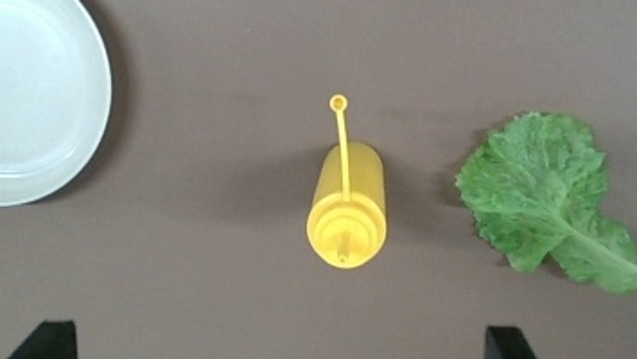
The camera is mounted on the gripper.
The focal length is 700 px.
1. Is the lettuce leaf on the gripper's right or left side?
right
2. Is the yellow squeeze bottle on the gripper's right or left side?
right
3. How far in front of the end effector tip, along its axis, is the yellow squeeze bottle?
23.6 cm
